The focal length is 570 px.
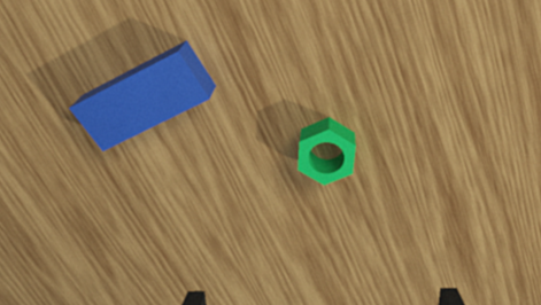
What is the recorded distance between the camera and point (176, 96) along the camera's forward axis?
0.819ft

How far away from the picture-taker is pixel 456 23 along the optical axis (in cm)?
23.5

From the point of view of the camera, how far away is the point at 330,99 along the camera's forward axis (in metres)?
0.26

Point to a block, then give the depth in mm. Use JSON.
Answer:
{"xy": [144, 96], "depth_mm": 251}

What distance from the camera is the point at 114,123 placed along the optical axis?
259mm

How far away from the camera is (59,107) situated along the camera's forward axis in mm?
275

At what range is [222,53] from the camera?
25.3 cm

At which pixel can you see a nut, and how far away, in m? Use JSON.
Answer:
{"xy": [331, 165], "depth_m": 0.268}

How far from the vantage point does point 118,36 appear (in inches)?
10.03

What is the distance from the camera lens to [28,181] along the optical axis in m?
0.30
